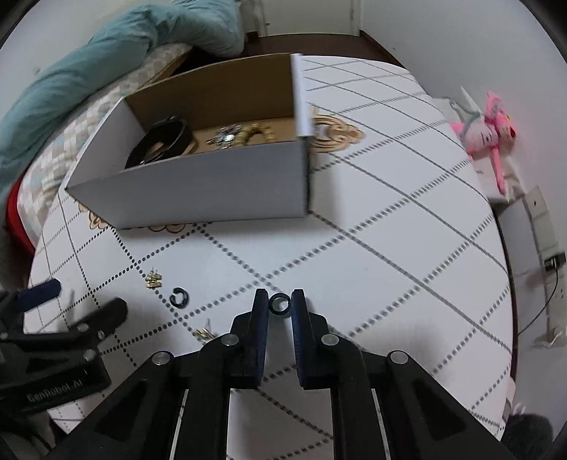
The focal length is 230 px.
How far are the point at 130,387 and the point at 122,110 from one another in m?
0.236

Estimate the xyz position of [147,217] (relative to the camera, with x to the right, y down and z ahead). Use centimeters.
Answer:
(-10.6, -1.0, 15.3)

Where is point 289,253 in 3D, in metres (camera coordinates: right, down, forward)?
(0.004, 0.015, 0.146)

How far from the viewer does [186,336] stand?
0.414ft

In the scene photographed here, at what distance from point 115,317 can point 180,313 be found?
4.6 centimetres

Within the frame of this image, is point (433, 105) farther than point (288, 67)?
Yes

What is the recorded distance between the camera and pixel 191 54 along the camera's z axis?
71.0 cm

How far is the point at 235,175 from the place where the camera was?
11.4 centimetres

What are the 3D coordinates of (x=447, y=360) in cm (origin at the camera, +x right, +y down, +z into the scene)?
(11.1, 8.6, 10.1)

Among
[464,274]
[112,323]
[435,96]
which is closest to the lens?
[112,323]

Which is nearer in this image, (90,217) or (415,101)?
(90,217)

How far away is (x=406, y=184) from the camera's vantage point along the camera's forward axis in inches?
6.36

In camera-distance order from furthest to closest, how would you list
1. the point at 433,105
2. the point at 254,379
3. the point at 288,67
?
the point at 433,105 → the point at 288,67 → the point at 254,379

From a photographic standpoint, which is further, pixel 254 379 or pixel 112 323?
pixel 112 323

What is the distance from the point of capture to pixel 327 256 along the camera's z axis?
0.142 meters

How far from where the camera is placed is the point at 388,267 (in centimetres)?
13.5

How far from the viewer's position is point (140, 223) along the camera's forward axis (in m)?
0.161

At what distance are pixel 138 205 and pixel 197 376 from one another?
0.130 meters

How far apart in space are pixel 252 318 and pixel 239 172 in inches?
2.82

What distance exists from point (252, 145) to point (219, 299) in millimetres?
96

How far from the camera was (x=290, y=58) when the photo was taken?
5.79 inches

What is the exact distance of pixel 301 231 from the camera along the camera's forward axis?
0.152 meters

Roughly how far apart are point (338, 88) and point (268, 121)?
0.107 meters
